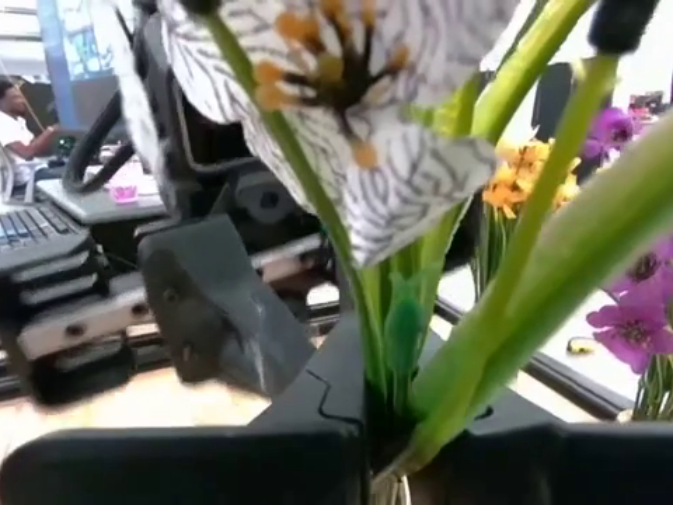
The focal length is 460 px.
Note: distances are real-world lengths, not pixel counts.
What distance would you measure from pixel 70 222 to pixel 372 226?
1062 millimetres

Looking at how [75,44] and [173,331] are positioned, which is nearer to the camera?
[173,331]

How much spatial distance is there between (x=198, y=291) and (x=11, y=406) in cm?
53.8

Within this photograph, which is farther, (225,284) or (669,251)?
(669,251)

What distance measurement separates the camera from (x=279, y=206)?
0.177m

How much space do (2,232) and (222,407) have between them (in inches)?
27.94

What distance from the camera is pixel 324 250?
0.185 m

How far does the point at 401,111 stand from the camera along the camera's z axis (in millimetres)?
58

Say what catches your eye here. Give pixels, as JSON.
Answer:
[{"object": "white blossom", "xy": [370, 98]}]

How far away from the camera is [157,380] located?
1.898 ft

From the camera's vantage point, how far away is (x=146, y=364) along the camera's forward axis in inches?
23.99

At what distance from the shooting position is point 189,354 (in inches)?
6.22

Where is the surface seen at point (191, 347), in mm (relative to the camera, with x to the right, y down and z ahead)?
(-50, 33, 157)

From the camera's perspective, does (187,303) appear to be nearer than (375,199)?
No

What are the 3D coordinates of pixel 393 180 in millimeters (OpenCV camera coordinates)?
(8, -10, 60)

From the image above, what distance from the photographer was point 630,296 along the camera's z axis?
0.599ft

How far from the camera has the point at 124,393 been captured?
55.3 centimetres
